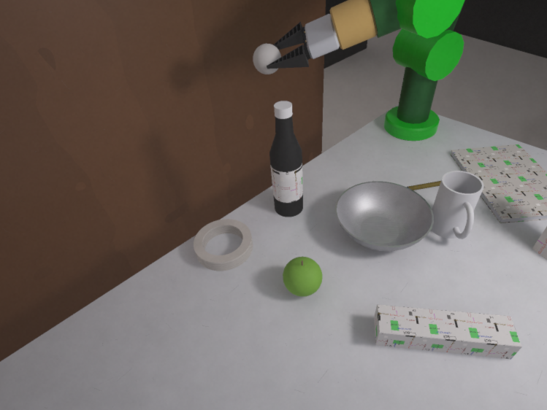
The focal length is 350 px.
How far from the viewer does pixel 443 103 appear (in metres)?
2.513

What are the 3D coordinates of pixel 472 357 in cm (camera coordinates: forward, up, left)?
(48.7, -21.2, -27.7)

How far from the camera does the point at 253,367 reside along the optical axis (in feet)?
1.635

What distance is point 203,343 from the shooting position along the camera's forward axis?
0.530 metres

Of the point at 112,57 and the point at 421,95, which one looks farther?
the point at 421,95

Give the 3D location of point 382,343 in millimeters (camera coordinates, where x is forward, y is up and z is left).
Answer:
(501, -198, -156)

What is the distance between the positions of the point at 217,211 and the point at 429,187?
2.193 ft

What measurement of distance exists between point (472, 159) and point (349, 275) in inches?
17.05

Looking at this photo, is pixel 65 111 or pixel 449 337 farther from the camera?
pixel 65 111

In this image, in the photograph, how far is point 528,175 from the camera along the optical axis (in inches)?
29.13

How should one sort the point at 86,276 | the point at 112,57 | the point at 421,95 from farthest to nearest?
the point at 86,276 → the point at 421,95 → the point at 112,57

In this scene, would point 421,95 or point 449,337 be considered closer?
point 449,337

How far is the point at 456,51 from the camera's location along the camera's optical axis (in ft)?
2.501

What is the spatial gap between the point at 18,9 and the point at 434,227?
819 millimetres

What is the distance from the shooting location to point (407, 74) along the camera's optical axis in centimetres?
82.4

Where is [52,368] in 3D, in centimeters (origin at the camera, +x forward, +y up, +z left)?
(51.9, -24.2, 32.7)

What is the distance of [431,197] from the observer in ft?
2.396

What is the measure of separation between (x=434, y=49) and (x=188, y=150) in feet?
2.103

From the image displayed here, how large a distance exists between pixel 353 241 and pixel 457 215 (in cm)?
18.3

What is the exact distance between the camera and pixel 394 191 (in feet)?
2.273

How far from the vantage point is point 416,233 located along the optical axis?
634mm

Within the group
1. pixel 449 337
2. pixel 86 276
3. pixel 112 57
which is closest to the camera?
pixel 449 337

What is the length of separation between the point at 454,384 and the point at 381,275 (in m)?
0.187
